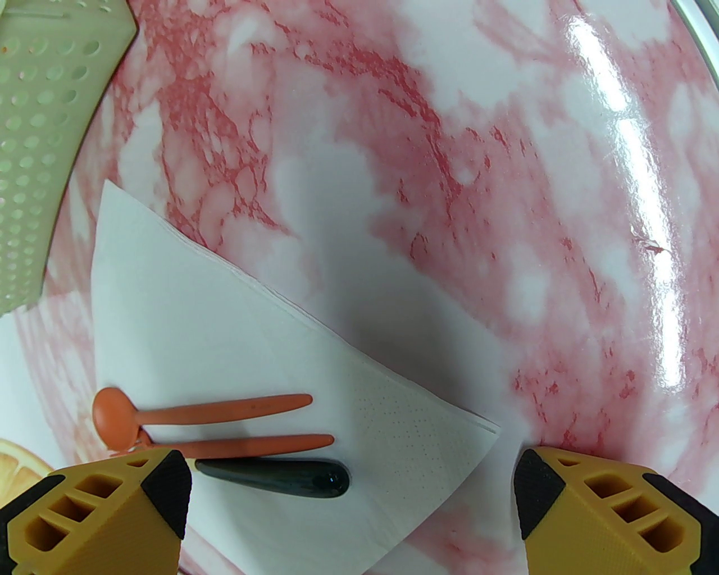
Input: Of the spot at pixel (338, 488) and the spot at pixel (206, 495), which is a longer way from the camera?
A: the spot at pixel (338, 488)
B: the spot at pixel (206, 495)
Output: B: the spot at pixel (206, 495)
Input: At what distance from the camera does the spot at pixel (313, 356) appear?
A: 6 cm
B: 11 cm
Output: B: 11 cm
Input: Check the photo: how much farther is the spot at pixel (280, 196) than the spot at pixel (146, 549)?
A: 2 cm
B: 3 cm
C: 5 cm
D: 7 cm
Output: C: 5 cm
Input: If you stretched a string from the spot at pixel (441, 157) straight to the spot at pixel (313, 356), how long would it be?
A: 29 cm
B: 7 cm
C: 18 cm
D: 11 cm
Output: B: 7 cm
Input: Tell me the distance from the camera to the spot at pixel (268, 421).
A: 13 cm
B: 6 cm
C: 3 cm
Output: A: 13 cm
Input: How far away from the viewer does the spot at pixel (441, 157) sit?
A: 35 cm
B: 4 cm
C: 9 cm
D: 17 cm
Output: C: 9 cm
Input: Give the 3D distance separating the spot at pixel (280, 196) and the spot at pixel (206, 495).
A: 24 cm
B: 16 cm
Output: B: 16 cm
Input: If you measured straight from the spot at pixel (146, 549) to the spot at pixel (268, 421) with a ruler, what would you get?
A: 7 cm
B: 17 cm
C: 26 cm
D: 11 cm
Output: A: 7 cm
